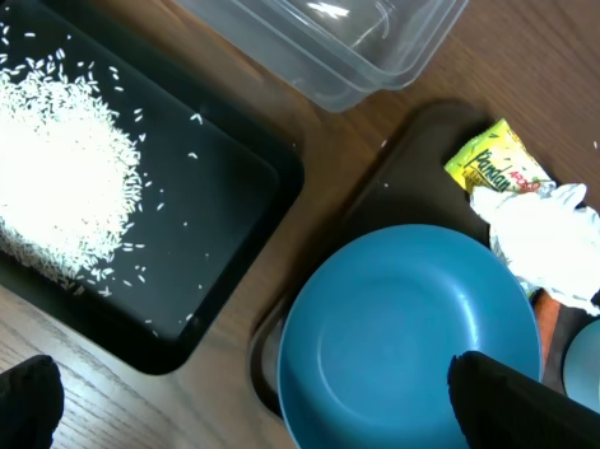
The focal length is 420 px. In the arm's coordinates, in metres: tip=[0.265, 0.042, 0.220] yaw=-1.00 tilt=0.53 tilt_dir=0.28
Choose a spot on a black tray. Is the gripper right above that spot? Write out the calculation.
Black tray: at (228, 191)
Spot straight below the gripper: (200, 287)
Gap right in the picture ≈ 0.020 m
Gap up in the picture ≈ 0.075 m
Picture right, in the arm's axes = (cos(yaw), sin(yaw)) = (cos(-1.00), sin(-1.00)) = (0.540, -0.841)
Picture up, in the arm's axes = (-sin(yaw), cos(yaw)) = (0.841, 0.540)
Move = gap right × picture right + gap up × picture up = 0.020 × (0.540, -0.841) + 0.075 × (0.841, 0.540) = (0.074, 0.024) m
Target = tip + move = (0.265, 0.042) + (0.074, 0.024) = (0.339, 0.066) m
Length of the move = √(0.074² + 0.024²) = 0.078 m
Lined up (within 0.02 m)? 0.078 ≥ 0.02, so no
